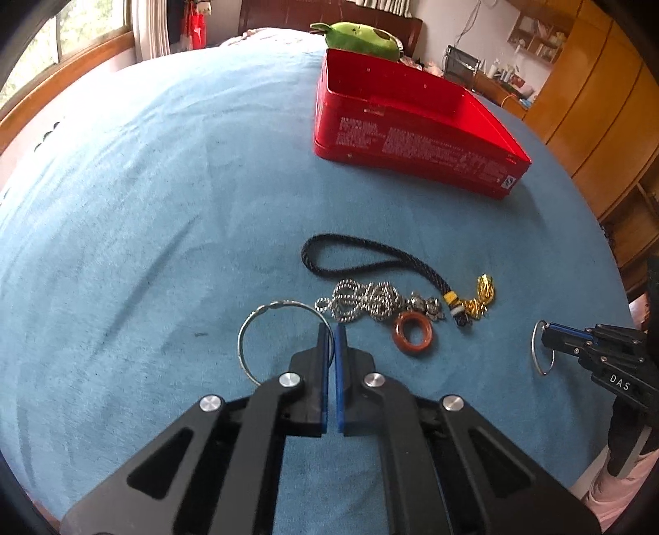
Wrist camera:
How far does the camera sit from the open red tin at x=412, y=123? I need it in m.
Roughly 0.189 m.
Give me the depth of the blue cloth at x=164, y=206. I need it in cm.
Roughly 16.9 cm.
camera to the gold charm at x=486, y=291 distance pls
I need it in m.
Roughly 0.183 m.
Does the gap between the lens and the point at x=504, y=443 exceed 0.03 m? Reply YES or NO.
YES.
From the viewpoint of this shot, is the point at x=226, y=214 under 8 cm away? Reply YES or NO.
NO.
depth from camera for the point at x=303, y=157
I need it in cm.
Roughly 22.1 cm.
